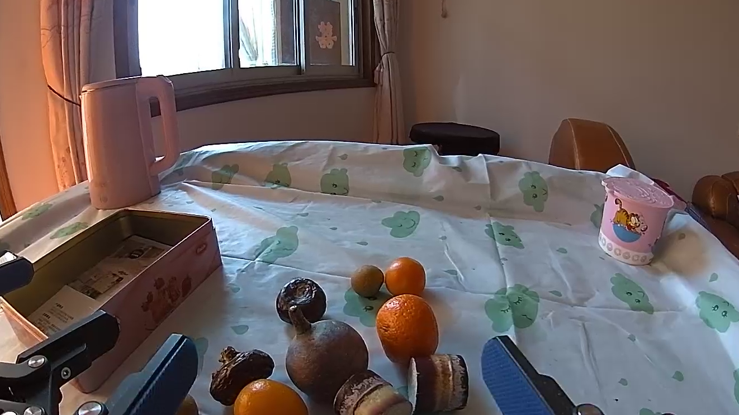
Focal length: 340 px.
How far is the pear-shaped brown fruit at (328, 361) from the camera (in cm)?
18.6
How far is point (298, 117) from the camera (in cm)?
182.8
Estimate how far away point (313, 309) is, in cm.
24.5
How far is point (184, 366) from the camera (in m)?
0.10
